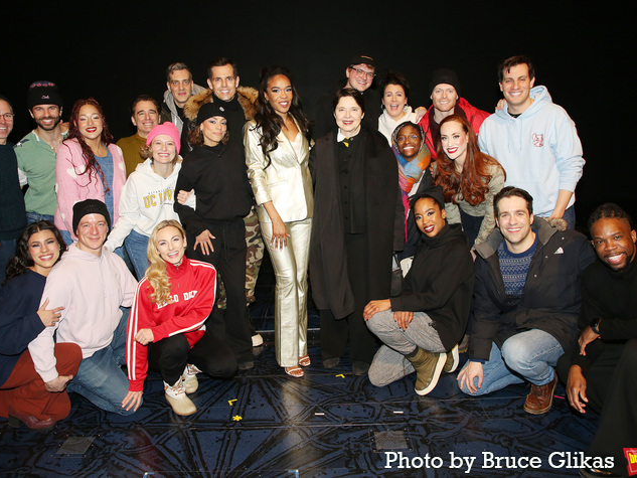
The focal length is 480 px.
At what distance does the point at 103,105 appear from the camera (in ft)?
19.9

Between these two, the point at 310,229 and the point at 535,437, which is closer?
the point at 535,437

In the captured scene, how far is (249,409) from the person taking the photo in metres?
2.53

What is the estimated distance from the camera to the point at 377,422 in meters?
2.35

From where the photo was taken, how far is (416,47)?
6052mm

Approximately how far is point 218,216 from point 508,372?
6.03 ft

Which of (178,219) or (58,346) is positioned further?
(178,219)

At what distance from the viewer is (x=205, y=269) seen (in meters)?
2.65

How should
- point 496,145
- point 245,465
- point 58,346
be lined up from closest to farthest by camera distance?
point 245,465
point 58,346
point 496,145

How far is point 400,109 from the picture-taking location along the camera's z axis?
3173mm

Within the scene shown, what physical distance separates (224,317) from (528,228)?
6.16 ft

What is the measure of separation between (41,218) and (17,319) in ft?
3.00

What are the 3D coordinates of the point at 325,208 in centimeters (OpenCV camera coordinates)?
(4, -18, 278)

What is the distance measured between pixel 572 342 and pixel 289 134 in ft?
6.09

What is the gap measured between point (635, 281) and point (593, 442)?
28.3 inches

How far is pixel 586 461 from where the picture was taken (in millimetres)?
1928

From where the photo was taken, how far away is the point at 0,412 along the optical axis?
2.48m

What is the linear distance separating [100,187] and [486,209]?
7.63ft

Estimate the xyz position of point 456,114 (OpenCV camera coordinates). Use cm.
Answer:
(86, -78, 299)

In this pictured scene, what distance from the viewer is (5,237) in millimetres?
2910

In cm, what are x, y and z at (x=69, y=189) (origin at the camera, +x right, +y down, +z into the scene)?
(-146, -29, 282)

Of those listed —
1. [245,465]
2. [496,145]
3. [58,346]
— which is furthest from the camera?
[496,145]

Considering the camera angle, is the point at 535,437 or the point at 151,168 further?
the point at 151,168
